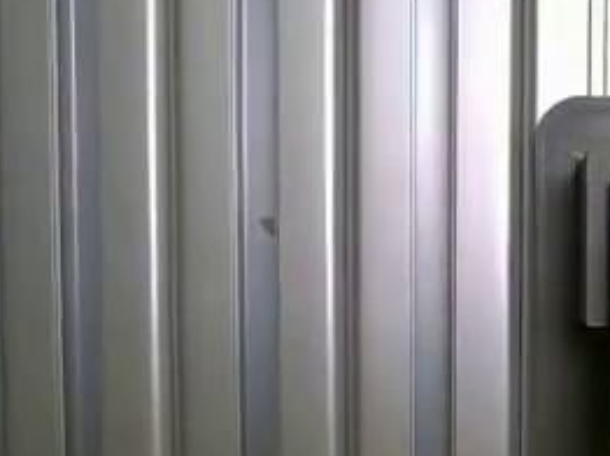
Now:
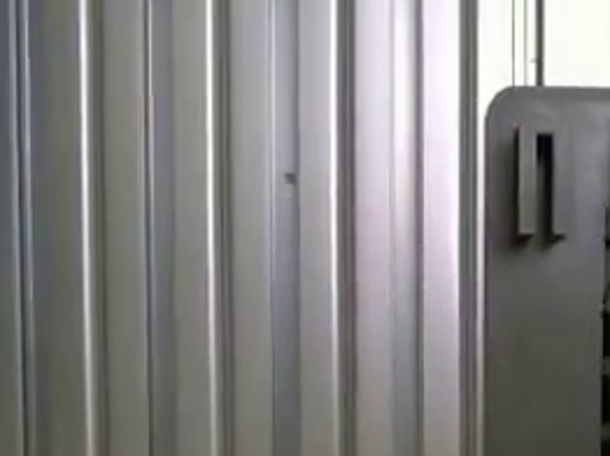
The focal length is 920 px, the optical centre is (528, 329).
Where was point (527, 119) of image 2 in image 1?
[598, 148]
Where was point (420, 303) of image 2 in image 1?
[450, 403]
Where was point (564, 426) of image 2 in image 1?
out of view
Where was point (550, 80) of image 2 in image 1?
out of view
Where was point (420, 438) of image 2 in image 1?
out of view
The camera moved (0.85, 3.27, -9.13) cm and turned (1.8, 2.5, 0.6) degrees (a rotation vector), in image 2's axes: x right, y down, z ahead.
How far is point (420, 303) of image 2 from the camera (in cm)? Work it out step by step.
In image 1: (450, 403)
Lens distortion: small
Without the rotation = (450, 403) rotated by (-1.8, -2.5, -0.6) degrees = (410, 434)
Shift in y = 434 - 303 = 131 px
Pixels from centre = 434 - 329 = 105 px
Depth = (focal length · move down - pixels from centre · move ahead) / shift = (920 · 3.27 - 105 · (-9.13)) / 131 = (3008.4 - (-958.65)) / 131 = 3967.05 / 131 = 30.3 cm
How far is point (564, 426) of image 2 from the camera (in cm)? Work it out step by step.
In image 1: out of view, so can't triangulate
Depth ≈ 30.1 cm
